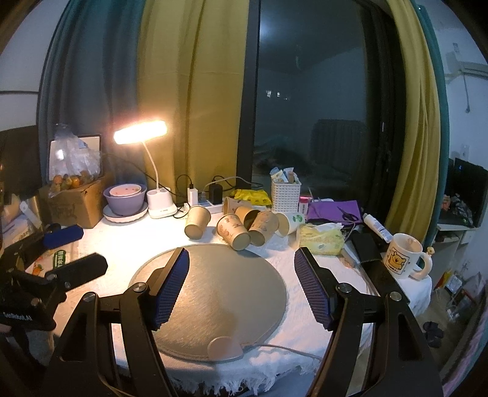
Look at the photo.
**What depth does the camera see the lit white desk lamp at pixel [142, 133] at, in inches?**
17.4 inches

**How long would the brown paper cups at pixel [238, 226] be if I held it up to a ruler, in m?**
0.100 metres

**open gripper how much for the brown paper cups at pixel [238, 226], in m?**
0.063 metres

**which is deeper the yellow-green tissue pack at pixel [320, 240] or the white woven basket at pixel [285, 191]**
the white woven basket

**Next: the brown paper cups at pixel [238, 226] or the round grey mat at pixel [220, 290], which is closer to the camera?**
the round grey mat

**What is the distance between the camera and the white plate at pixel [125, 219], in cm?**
52.7 centimetres

